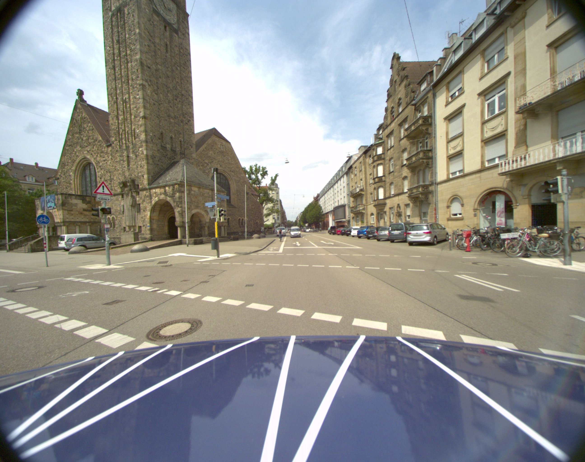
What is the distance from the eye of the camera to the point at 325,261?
33.6 feet

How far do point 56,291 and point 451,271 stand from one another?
13.3m

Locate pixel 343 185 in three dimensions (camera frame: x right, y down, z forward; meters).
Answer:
(14.05, -13.59, 58.16)

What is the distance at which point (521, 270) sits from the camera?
7187 millimetres

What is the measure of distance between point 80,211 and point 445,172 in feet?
139

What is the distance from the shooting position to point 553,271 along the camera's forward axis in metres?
6.93

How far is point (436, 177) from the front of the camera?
69.3ft

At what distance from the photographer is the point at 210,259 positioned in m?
13.1

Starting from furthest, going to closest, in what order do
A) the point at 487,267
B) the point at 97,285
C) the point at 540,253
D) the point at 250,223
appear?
the point at 250,223 → the point at 540,253 → the point at 487,267 → the point at 97,285

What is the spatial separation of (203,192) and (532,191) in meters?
28.3

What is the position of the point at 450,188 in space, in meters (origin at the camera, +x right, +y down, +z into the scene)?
(14.78, -4.27, 19.38)

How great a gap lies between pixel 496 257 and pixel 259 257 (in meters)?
12.5

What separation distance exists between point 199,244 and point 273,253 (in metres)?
10.8

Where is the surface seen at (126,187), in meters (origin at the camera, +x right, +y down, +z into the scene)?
(-20.66, -5.63, 25.46)

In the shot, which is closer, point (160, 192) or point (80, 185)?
point (160, 192)

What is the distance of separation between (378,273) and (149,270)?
35.0 ft

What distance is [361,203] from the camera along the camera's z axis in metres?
42.6

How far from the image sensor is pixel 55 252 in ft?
72.6

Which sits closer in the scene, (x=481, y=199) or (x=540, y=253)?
(x=540, y=253)

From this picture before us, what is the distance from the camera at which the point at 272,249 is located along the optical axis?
17.6m

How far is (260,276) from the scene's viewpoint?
7.76 metres

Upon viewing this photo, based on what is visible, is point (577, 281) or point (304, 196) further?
point (304, 196)

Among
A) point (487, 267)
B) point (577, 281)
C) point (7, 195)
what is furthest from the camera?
point (7, 195)
